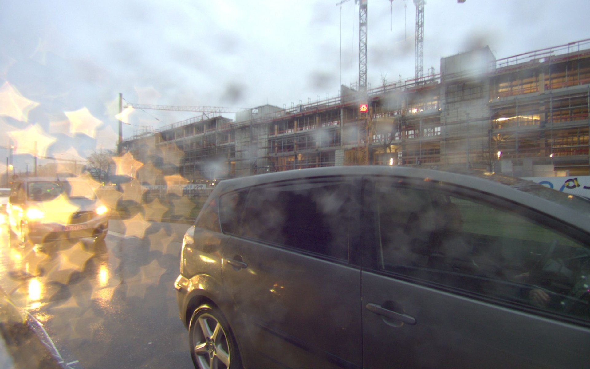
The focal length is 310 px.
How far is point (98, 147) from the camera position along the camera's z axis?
30086 millimetres

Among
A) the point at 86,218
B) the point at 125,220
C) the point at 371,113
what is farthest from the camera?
the point at 125,220

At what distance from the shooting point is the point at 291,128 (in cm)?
6936

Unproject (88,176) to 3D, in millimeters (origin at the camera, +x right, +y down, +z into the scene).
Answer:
(-5113, -186, 7773)

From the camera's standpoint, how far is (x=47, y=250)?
7303mm

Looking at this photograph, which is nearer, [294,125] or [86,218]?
[86,218]

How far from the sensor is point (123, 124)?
2745 centimetres

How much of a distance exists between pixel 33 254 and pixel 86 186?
183 centimetres

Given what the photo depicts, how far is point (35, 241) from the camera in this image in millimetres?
7163

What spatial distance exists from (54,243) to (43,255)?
1.10 feet

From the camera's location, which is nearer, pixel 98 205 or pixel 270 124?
pixel 98 205

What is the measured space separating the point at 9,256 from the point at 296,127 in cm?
5569

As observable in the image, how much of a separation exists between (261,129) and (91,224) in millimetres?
60695

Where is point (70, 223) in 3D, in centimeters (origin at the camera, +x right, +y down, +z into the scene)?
(-541, 95, 754)

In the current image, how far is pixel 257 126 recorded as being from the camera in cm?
6704

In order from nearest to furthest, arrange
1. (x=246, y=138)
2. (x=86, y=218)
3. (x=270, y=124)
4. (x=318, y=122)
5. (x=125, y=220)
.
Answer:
(x=86, y=218) < (x=125, y=220) < (x=318, y=122) < (x=270, y=124) < (x=246, y=138)

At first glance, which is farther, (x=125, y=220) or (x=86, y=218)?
(x=125, y=220)

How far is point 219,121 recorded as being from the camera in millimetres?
78951

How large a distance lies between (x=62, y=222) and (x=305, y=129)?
2328 inches

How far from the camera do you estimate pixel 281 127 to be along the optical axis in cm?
6880

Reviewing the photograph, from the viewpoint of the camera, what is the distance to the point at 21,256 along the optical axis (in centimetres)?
689

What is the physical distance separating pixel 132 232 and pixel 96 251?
2290 mm

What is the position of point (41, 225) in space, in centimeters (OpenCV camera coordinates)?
(-584, 96, 718)
